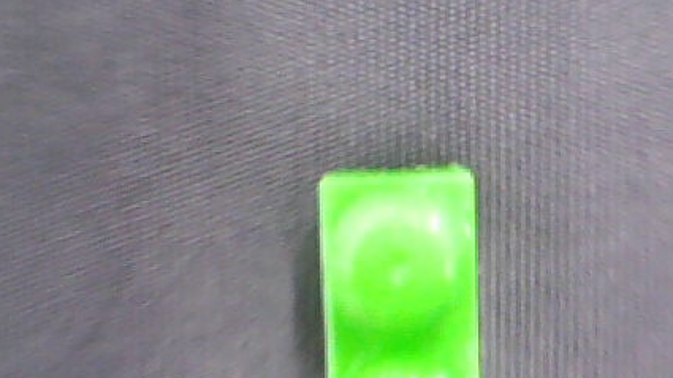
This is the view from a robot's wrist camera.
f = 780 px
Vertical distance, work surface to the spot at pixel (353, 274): 4 centimetres
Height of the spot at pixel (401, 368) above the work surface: 4 centimetres
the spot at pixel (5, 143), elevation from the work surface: 0 centimetres
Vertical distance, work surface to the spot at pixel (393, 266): 4 centimetres
